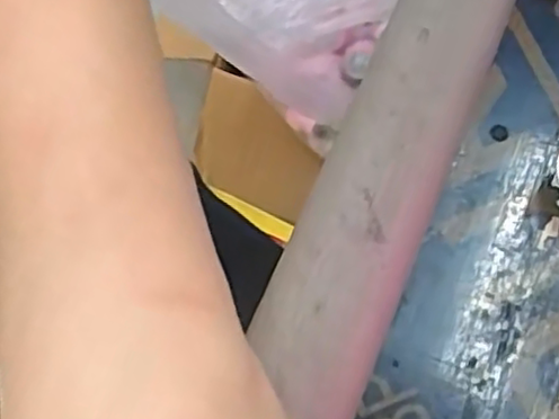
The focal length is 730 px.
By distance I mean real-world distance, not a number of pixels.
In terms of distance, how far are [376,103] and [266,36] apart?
423 millimetres

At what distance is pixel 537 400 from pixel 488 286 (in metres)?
0.031

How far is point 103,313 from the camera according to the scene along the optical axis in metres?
0.160

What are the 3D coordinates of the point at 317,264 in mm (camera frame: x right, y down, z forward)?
(10, 14, 189)

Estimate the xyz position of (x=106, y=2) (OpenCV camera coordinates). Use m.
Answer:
(-0.052, -0.064, 0.228)

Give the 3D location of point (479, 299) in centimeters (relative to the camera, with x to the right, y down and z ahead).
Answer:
(5.3, 2.3, 19.0)

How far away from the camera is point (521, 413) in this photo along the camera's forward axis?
0.181 metres

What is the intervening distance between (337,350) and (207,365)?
0.039m

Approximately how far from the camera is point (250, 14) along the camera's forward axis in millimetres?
589

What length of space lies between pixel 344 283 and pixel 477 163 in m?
0.052

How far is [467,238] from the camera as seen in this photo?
19.5 cm

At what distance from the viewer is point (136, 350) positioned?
156mm

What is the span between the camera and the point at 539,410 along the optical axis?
0.181 metres

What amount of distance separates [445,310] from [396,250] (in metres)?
0.021

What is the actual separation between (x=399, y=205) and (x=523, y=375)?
5.4 cm

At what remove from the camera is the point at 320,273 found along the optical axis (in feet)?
0.617

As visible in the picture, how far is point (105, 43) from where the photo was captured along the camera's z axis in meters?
0.218

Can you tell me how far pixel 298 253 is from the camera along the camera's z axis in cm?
19.1
